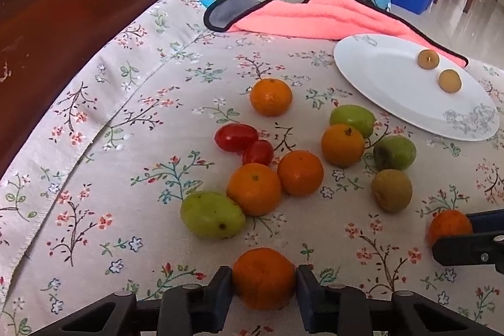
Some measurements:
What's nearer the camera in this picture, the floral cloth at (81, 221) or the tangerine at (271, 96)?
floral cloth
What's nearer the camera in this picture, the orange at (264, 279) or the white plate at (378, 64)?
orange
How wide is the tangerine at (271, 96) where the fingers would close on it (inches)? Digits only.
1.4
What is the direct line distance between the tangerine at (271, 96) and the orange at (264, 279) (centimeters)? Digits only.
15.3
